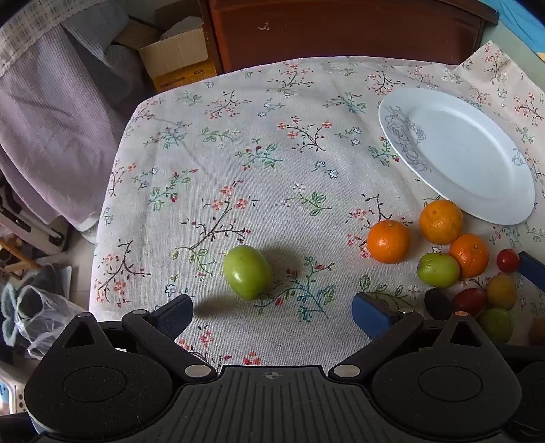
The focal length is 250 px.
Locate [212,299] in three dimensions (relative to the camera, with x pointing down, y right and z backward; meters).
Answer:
(0.042, -0.041, -0.163)

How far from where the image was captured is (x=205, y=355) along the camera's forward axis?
145mm

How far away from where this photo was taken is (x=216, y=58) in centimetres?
28.4

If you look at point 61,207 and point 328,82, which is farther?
point 61,207

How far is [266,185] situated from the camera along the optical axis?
0.676 ft

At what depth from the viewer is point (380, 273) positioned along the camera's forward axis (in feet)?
0.524

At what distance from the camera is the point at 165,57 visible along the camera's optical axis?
1.131ft

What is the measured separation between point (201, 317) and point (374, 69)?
36.1 cm

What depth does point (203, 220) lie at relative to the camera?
195 mm

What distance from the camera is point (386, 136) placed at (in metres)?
0.203

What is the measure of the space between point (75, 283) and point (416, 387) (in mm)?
781

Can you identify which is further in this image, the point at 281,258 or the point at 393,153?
the point at 393,153

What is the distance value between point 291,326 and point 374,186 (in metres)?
0.129

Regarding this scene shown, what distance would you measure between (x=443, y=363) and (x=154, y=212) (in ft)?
0.718

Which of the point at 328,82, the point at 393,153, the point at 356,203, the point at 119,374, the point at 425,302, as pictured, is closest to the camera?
the point at 119,374

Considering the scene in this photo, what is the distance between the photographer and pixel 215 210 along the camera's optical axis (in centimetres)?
19.9

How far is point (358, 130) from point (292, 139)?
0.068 meters

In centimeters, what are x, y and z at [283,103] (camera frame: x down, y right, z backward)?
(-14.9, 1.1, -26.0)

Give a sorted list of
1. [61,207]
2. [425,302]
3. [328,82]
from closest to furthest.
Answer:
[425,302]
[328,82]
[61,207]

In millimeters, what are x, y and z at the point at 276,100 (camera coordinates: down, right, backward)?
(-156, 3, -264)

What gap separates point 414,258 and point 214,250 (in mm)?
145

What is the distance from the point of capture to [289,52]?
28.5 centimetres

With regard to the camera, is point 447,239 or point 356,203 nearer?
point 447,239
